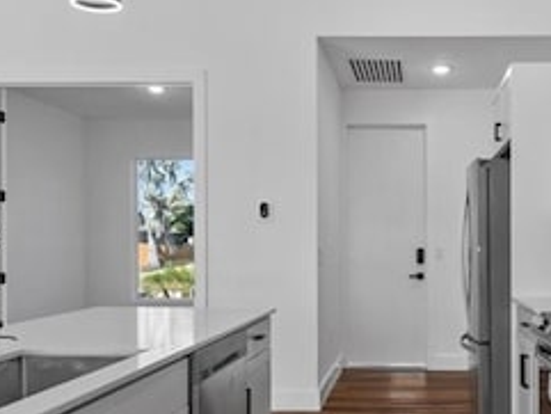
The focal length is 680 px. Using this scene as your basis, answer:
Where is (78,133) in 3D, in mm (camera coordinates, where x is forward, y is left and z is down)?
(8600, 2192, -842)

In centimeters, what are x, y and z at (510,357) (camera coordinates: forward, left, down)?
(378, -138, 88)

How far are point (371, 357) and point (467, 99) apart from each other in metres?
2.55

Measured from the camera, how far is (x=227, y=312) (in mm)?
3259

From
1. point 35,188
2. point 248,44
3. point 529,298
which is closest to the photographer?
point 529,298

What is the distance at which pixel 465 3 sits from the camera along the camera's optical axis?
4584 millimetres

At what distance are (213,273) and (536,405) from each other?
99.1 inches

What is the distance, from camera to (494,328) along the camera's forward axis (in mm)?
3818

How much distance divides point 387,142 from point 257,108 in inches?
71.6

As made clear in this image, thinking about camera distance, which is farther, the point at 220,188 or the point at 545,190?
the point at 220,188

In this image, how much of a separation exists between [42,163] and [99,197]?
1152 mm

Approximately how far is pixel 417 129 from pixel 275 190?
1963mm

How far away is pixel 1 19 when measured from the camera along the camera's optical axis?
5.18 meters

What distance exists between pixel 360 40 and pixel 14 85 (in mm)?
2403

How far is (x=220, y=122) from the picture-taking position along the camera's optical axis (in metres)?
4.92

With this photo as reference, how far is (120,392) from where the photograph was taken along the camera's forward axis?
1.76 m

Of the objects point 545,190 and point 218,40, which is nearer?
point 545,190

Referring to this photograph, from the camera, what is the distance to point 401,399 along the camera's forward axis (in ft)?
16.4

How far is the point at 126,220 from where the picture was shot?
875 cm

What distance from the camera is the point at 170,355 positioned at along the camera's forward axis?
2.03 metres

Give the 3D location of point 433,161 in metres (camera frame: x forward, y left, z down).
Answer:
(6.07, -1.46, -0.42)

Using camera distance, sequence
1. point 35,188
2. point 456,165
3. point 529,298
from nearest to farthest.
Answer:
point 529,298 → point 456,165 → point 35,188
